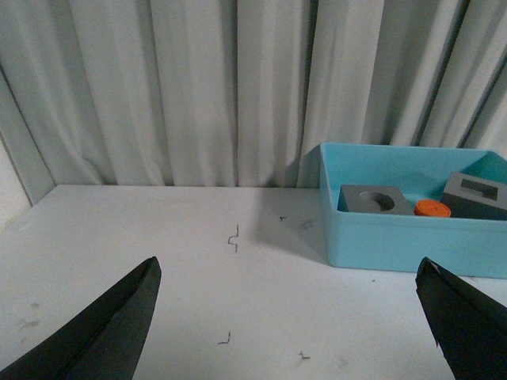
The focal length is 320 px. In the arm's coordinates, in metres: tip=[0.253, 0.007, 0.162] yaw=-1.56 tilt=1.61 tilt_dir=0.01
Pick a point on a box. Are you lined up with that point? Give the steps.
Box: pixel (397, 241)
Where the gripper would land if lowered vertically: below the image
Offset right in the image: about 0.186 m
Offset up in the image: about 0.261 m
Image right, in the arm's axes = (cos(yaw), sin(yaw)) = (cos(-1.56), sin(-1.56)) = (0.011, -1.000)
Image up, in the arm's axes = (-sin(yaw), cos(yaw)) = (1.000, 0.011)
Move = offset right * image right + offset up * image up = 0.186 * (0.011, -1.000) + 0.261 * (1.000, 0.011) = (0.263, -0.183) m
New position = tip + move = (0.253, 0.007) + (0.263, -0.183) = (0.516, -0.176) m
Distance to move = sqrt(0.263^2 + (-0.183)^2) = 0.320 m
Lined up (within 0.02 m)? 0.320 >= 0.02, so no
